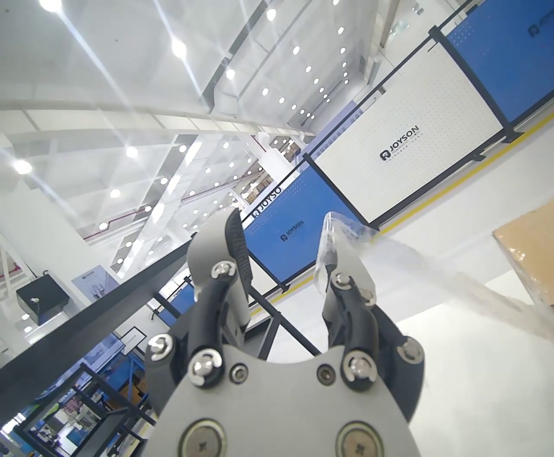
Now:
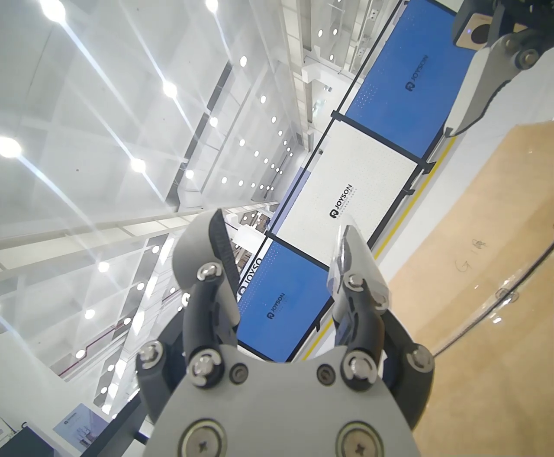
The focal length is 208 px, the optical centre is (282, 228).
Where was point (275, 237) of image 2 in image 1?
[311, 161]
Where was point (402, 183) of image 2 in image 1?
[476, 144]
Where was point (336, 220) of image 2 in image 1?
[385, 163]
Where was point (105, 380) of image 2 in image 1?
[122, 253]
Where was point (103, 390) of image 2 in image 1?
[119, 261]
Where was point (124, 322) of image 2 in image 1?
[145, 209]
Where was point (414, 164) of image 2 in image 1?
[500, 127]
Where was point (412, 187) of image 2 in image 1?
[483, 152]
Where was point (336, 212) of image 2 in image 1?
[388, 154]
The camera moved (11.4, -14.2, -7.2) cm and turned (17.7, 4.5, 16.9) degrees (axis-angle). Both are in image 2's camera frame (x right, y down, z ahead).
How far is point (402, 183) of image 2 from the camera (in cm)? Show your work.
Same point in image 1: (476, 144)
Lens distortion: too large to triangulate
Depth ~ 213.4 cm
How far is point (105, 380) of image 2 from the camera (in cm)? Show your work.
Same point in image 1: (122, 253)
Lens distortion: too large to triangulate
Depth ~ 1045.0 cm
